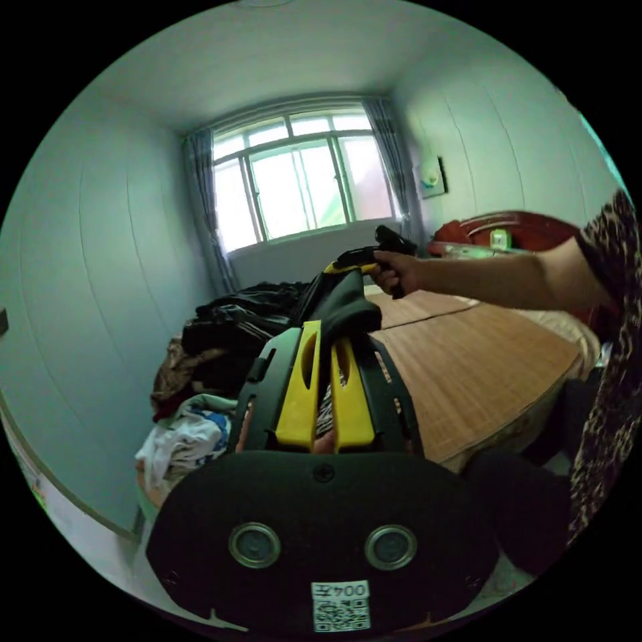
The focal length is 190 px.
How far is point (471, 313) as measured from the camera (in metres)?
0.932

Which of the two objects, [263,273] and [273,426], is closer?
[273,426]

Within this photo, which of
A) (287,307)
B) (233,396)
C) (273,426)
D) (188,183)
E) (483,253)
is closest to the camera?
(273,426)

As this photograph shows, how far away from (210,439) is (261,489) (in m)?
0.508

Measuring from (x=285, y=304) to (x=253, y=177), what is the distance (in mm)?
2275

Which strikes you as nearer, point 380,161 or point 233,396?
point 233,396

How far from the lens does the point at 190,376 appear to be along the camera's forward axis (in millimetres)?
606

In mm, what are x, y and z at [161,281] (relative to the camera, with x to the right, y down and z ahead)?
(-1585, -432, 1392)

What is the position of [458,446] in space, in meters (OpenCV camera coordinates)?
(0.336, 0.303, 0.344)

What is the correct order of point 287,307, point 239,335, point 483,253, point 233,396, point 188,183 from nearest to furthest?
point 233,396 < point 239,335 < point 287,307 < point 483,253 < point 188,183

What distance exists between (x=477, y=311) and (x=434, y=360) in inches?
23.44

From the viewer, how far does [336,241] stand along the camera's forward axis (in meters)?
2.307

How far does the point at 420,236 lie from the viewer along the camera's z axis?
221.4 centimetres

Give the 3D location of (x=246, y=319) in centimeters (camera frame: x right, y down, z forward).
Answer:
(-34.9, -2.9, 79.6)

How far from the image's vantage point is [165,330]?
1.401 meters

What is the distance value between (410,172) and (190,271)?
10.057ft

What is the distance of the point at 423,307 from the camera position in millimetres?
1132

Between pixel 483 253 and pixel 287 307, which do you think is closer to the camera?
pixel 287 307

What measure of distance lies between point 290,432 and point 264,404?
0.016 metres

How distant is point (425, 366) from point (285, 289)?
0.810 metres

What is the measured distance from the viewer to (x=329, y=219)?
91.16 inches

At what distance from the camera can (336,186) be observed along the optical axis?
2.125 metres

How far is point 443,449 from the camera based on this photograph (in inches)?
13.95
